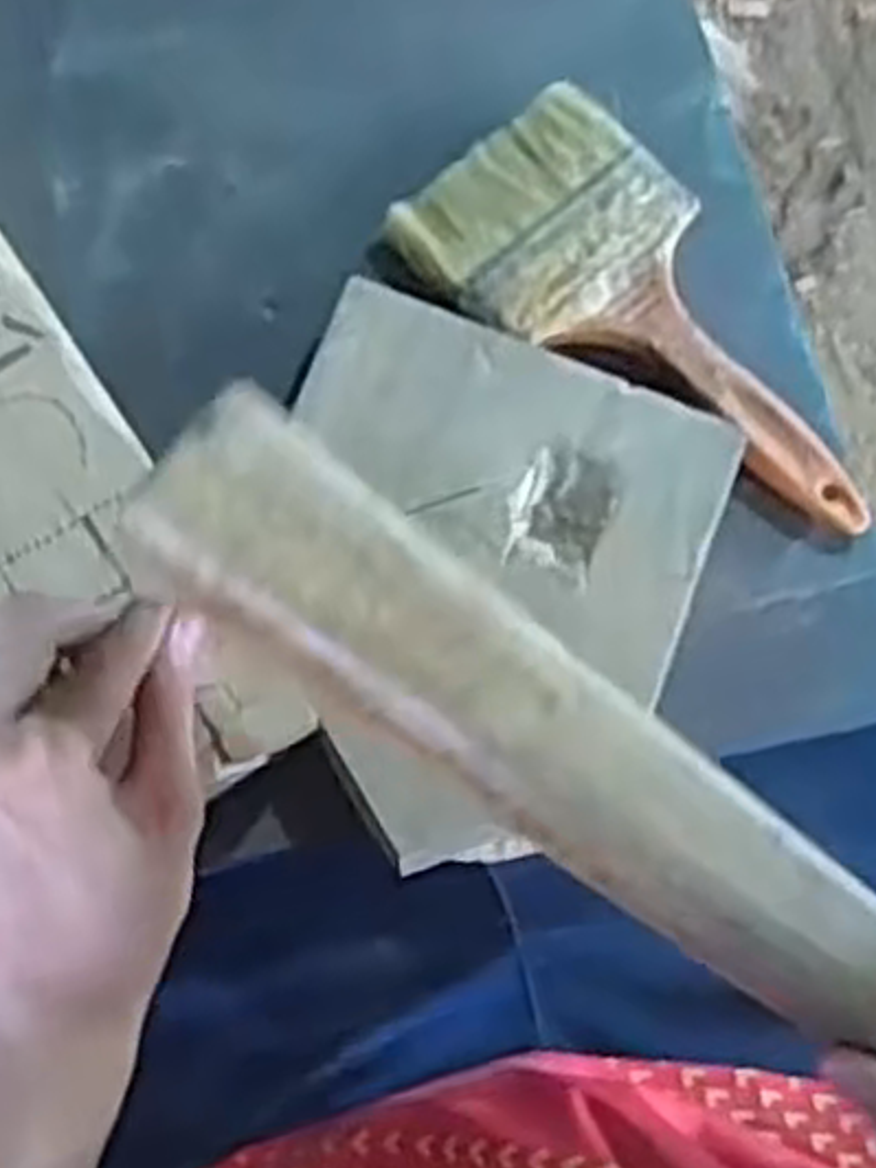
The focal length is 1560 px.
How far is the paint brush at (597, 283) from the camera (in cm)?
53.9
